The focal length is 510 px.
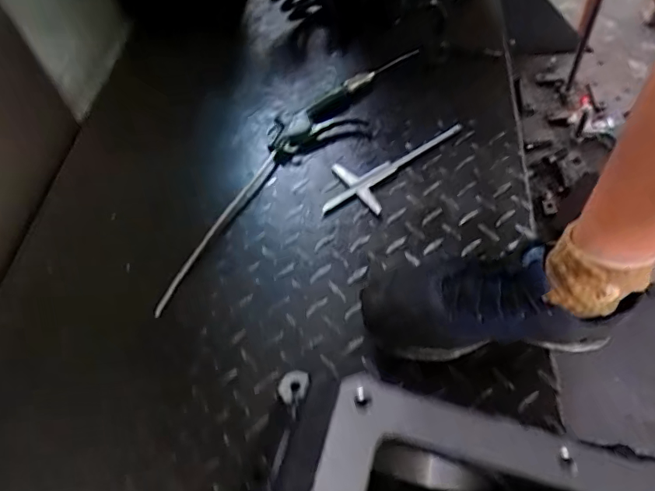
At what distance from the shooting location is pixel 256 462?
0.466m

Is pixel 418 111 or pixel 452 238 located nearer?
pixel 452 238

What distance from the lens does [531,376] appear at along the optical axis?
0.494m

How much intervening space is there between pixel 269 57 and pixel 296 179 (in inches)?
10.29

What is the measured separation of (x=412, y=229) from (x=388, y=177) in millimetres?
80

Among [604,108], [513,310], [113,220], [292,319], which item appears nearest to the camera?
[513,310]

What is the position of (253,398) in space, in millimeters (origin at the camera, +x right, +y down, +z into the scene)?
(-73, 152, 505)

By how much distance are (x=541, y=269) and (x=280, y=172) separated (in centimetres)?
35.6

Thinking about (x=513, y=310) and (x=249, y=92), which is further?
(x=249, y=92)

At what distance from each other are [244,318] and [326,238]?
0.136 metres

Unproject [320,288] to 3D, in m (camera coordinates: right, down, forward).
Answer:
(-0.008, 0.048, 0.565)

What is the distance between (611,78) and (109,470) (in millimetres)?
1075

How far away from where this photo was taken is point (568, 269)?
41.2cm

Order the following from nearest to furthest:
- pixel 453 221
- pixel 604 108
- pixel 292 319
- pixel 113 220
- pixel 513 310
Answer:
1. pixel 513 310
2. pixel 292 319
3. pixel 453 221
4. pixel 113 220
5. pixel 604 108

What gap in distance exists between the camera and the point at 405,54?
29.19 inches

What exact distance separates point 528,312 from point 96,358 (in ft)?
1.419

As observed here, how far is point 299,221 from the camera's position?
62.0 centimetres

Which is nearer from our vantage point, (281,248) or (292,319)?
(292,319)

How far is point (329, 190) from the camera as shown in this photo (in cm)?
63.5

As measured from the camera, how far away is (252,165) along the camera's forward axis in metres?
0.675

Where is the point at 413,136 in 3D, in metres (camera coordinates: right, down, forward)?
(0.112, -0.143, 0.663)

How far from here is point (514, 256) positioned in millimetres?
446

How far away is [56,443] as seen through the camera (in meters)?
0.495
